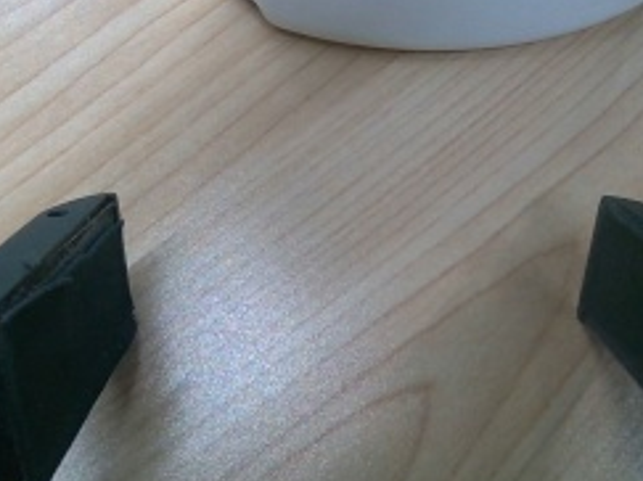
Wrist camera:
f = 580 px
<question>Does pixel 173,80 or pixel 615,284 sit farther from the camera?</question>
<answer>Pixel 173,80</answer>
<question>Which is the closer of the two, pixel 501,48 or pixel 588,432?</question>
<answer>Pixel 588,432</answer>
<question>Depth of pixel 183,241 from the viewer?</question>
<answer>10.7 cm</answer>
